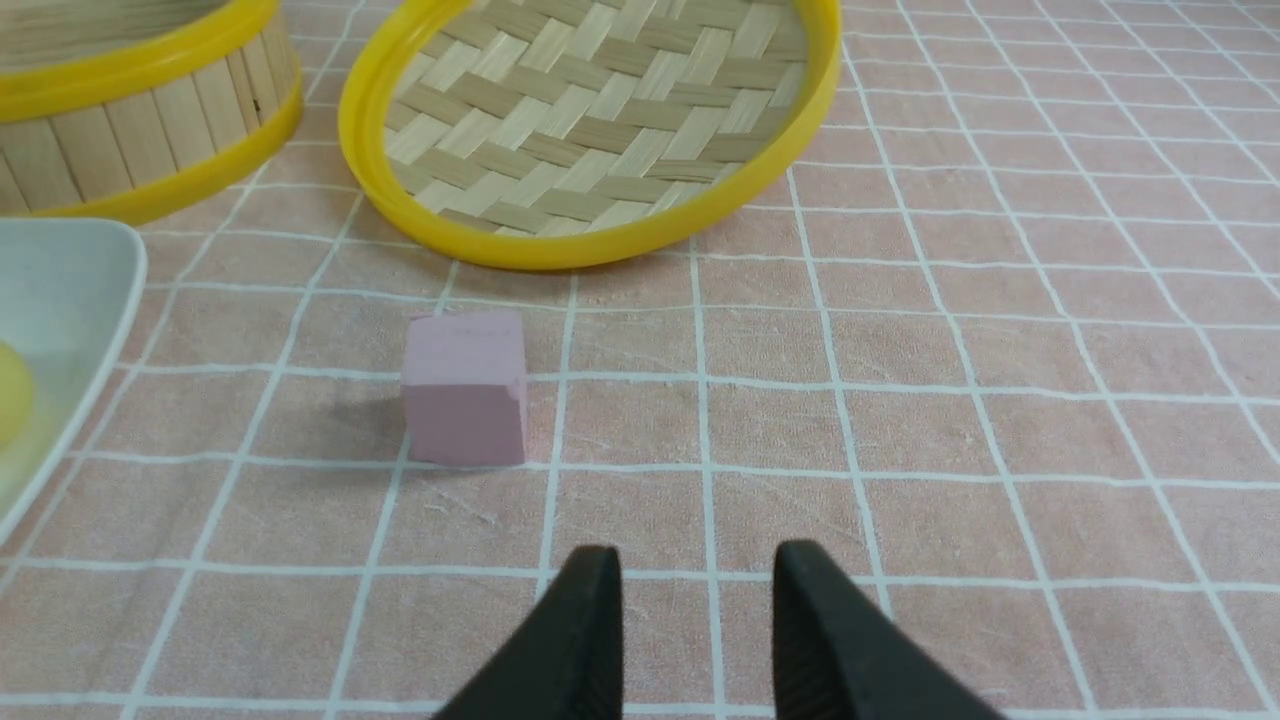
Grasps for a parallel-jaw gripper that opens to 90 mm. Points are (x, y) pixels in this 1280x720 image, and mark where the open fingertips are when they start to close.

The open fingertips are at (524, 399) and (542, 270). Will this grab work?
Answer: No

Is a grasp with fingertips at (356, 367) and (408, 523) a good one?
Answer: No

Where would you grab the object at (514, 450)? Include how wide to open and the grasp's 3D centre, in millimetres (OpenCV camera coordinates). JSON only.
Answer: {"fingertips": [[380, 415], [559, 406]], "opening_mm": 56, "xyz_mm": [-60, 11, 291]}

